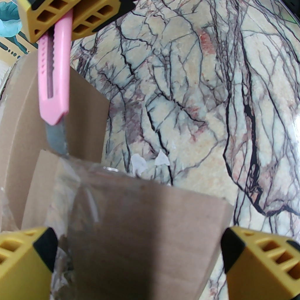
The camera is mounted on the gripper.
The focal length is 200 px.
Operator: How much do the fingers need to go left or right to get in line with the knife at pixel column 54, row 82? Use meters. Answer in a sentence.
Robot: The lateral offset of the knife at pixel column 54, row 82 from the gripper fingertips is 0.044 meters to the left.
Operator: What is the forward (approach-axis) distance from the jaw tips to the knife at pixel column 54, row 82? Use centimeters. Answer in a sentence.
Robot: Along where the gripper points, the separation between its tips and the knife at pixel column 54, row 82 is 5.2 centimeters.
